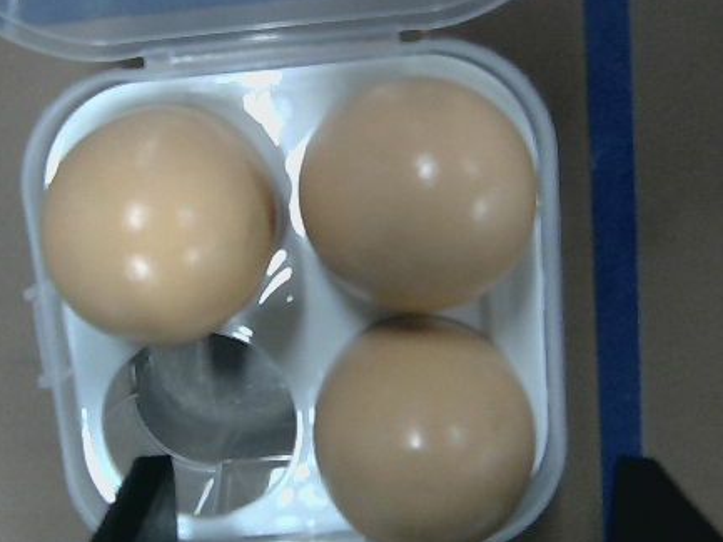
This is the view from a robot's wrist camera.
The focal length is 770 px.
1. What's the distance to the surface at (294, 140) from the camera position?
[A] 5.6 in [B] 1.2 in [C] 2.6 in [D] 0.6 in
A
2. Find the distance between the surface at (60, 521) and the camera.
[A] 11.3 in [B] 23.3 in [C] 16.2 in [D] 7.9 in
D
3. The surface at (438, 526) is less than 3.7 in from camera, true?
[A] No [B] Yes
A
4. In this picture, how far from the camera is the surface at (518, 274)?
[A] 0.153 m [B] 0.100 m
A
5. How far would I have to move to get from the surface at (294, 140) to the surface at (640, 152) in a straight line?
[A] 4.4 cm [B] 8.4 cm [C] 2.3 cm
B
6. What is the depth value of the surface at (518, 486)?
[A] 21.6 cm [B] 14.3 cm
B
